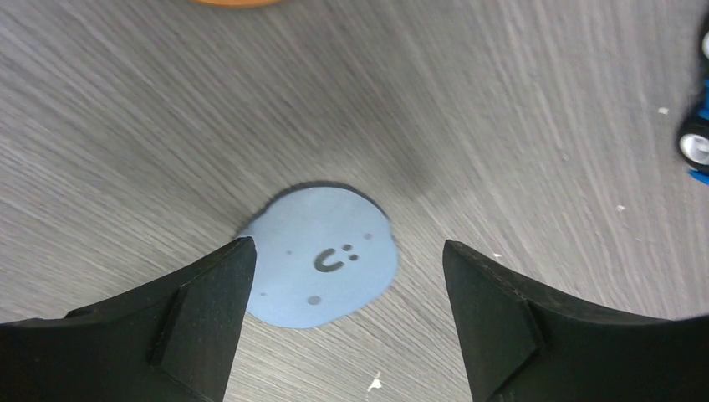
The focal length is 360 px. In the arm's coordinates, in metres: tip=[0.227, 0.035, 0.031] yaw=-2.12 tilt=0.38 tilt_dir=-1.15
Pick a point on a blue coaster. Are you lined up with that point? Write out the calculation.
Blue coaster: pixel (321, 230)
Spot straight below the gripper: (338, 222)
Error right in the image ≈ -0.007 m
Error up in the image ≈ -0.004 m
Image right, in the arm's axes = (cos(yaw), sin(yaw)) = (cos(-2.12), sin(-2.12)) = (-0.522, -0.853)
Image up, in the arm's axes = (-sin(yaw), cos(yaw)) = (0.853, -0.522)
Move = error right × image right + error up × image up = -0.007 × (-0.522, -0.853) + (-0.004) × (0.853, -0.522) = (0.000, 0.008) m
Target = tip + move = (0.227, 0.035) + (0.000, 0.008) = (0.227, 0.043) m
Distance to move = √(0.000² + 0.008²) = 0.008 m
Lined up (within 0.02 m)? 0.008 < 0.02, so yes
